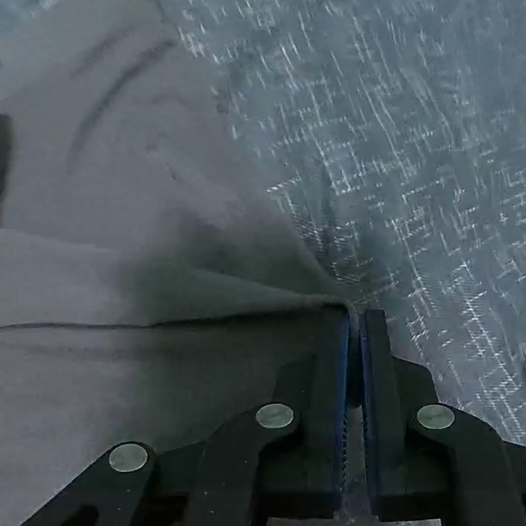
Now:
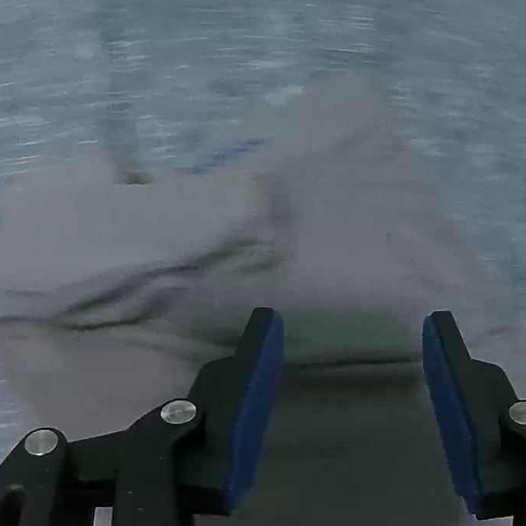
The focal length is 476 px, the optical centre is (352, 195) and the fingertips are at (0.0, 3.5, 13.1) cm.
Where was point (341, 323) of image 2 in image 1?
[65, 273]
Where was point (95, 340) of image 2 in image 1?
out of view
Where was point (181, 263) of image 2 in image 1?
out of view
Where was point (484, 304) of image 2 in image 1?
[267, 246]
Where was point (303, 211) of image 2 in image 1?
[28, 140]
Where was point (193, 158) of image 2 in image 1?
out of view
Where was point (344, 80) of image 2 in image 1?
out of view
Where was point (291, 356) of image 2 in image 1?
[6, 314]
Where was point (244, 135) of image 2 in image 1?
out of view
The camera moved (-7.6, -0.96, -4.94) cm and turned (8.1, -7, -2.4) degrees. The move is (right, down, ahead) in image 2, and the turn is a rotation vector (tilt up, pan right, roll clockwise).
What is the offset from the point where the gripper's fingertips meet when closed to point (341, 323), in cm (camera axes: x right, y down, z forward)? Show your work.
Match in image 1: (65, 273)
Lens distortion: too large to triangulate
Estimated depth ≈ 19.7 cm
Right of the camera = (x - centre x) * depth / focal length = (341 - 352) * 19.7 / 476 = -0.5 cm
Down from the camera = (y - centre y) * depth / focal length = (323 - 195) * 19.7 / 476 = 5.3 cm
Offset = (right, down, depth) - fingertips = (-0.5, 5.3, 19.7) - (0.0, 3.5, 13.1) = (-0.5, 1.8, 6.6) cm
Between the fingers? no
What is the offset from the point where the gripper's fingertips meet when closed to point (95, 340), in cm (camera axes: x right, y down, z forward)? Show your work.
Match in image 1: out of view, so can't triangulate
Estimated depth ≈ 16.1 cm
Right of the camera ≈ -10.1 cm
Down from the camera ≈ 5.7 cm
Offset = (right, down, depth) - fingertips = (-10.1, 5.7, 16.1) - (0.0, 3.5, 13.1) = (-10.1, 2.2, 3.0) cm
Between the fingers? no
